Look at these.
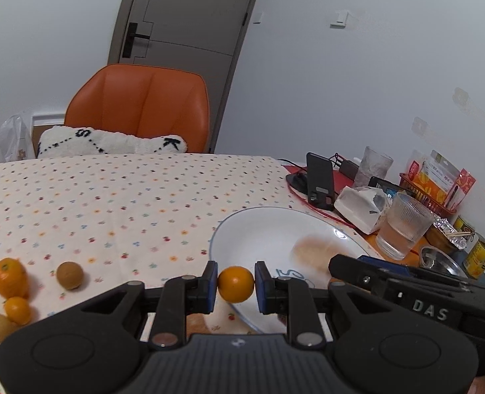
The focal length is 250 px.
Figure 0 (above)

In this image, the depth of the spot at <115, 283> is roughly 19.9 centimetres.
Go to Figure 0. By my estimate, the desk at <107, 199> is 30.3 centimetres from the camera.
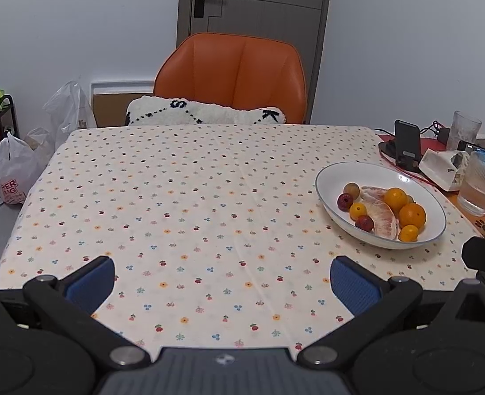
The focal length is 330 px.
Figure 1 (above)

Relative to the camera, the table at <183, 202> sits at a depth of 45.3 centimetres.
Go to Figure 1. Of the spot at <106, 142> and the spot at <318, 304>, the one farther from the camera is the spot at <106, 142>.
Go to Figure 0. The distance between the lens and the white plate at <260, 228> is 29.9 centimetres.
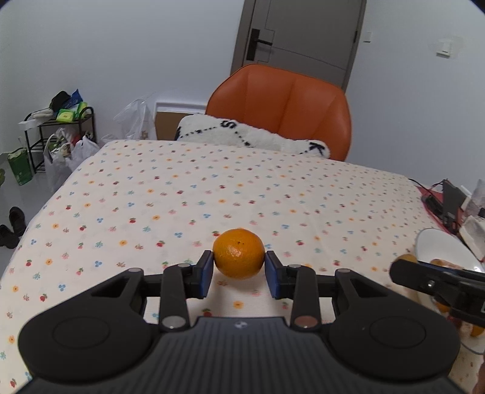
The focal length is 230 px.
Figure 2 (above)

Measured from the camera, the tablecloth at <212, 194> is 27.7 centimetres away.
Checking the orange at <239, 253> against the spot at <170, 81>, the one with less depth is the orange at <239, 253>.
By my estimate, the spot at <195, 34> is 115.8 centimetres from the camera.
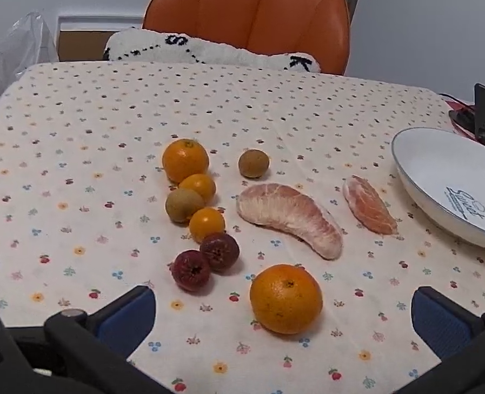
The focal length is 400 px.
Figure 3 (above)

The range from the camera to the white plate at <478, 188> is 41.0 centimetres.
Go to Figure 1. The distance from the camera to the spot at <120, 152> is 55.8 centimetres.
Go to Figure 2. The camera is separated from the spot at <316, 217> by 27.6 centimetres.
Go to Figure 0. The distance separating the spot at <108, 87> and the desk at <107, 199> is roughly 54.8 centimetres.
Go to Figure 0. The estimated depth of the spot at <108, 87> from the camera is 64.7 centimetres.
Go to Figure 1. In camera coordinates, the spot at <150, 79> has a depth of 174.3 centimetres.
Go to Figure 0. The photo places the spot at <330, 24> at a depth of 92.6 centimetres.
